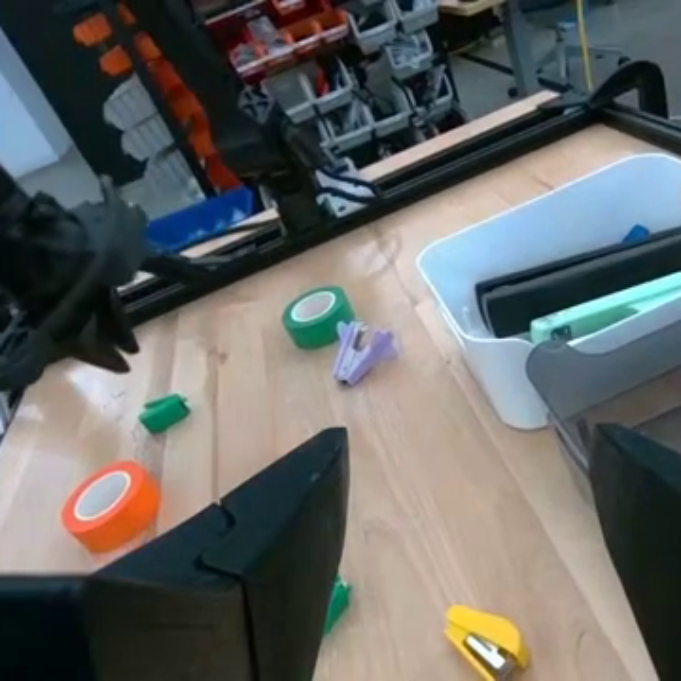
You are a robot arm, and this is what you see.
gripper aim correction toward the small yellow stapler (cm): right by 2.3, then down by 16.2
TCP lateral offset to the green tape at [320, 309] (cm): left by 8.9
TCP approach distance the small yellow stapler (cm): 11.4
